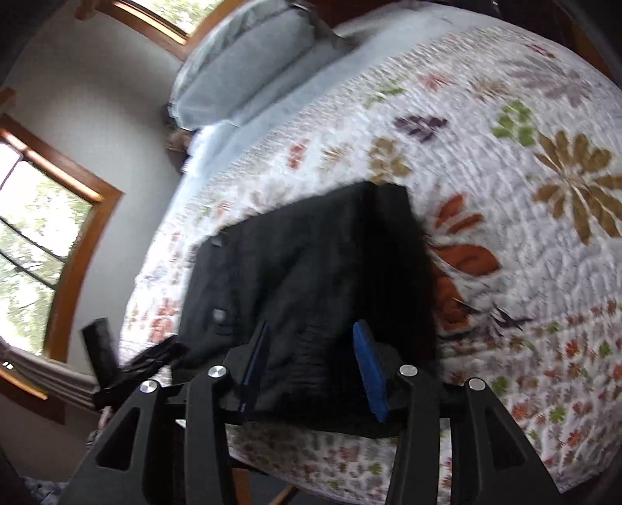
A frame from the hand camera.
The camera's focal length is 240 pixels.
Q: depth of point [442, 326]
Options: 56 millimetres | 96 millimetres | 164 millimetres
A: 164 millimetres
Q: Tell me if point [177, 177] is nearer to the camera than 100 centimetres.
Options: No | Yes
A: No
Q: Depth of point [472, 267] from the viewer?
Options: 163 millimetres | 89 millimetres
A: 163 millimetres
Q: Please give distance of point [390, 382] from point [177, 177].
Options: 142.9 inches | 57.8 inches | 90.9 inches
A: 90.9 inches
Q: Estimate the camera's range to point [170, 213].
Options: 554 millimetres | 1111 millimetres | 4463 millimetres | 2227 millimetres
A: 1111 millimetres
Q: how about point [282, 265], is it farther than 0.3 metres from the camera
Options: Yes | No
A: No
